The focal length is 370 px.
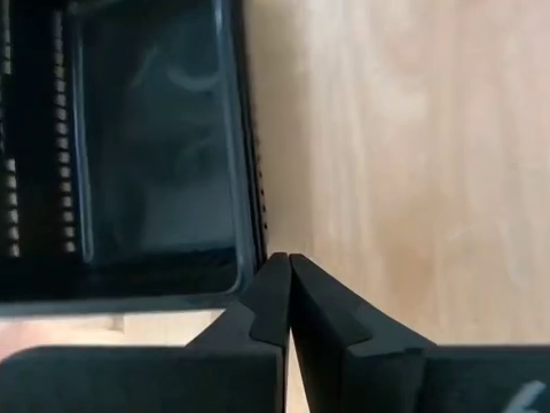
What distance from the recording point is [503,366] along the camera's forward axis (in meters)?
0.036

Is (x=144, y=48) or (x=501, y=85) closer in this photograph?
(x=501, y=85)

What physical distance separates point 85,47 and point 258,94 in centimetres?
9.8

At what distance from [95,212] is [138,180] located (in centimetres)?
2.8

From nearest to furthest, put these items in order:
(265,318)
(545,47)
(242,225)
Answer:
(265,318), (242,225), (545,47)

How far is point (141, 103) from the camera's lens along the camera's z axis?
17.5 centimetres

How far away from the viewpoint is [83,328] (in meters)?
0.179

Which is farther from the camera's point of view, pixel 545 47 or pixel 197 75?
pixel 197 75

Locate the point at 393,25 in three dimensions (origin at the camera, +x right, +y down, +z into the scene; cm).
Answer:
(4.7, -7.2, 15.0)

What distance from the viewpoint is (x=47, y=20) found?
174mm

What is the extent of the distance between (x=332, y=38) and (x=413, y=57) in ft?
0.109

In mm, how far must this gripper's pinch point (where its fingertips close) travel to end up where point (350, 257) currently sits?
46

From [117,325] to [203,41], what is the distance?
139 mm

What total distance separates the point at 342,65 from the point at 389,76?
0.019 m

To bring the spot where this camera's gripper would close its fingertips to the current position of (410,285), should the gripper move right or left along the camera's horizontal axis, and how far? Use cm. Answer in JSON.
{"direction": "right", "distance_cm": 4.6}

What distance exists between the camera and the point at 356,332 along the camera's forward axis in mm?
63

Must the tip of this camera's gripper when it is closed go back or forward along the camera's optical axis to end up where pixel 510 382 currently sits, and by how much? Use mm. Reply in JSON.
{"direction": "back", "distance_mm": 73}

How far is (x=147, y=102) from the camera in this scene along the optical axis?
6.84 inches

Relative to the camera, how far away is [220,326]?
6.5cm

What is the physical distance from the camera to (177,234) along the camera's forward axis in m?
0.165

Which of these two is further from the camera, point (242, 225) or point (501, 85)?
point (501, 85)

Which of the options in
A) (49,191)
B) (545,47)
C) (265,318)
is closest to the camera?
(265,318)

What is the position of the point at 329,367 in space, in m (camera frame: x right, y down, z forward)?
(0.010, 0.029, 0.068)

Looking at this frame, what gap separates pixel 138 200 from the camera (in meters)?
0.172

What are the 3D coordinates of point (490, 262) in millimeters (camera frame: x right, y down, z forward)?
(77, 20, 135)

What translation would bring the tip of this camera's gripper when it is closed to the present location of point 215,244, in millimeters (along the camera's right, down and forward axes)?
(-30, -3, 50)

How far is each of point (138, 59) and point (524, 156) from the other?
0.169 m
